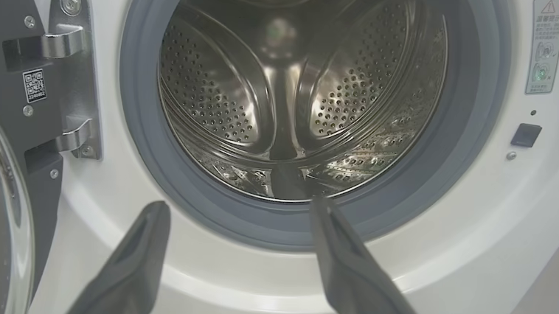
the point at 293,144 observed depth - 0.682 m
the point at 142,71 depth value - 0.275 m
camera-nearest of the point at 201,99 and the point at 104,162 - the point at 104,162
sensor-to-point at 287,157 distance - 0.682 m
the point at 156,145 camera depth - 0.311 m
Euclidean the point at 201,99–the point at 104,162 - 0.313 m
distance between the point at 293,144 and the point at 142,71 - 0.430 m
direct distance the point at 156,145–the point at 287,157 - 0.390 m
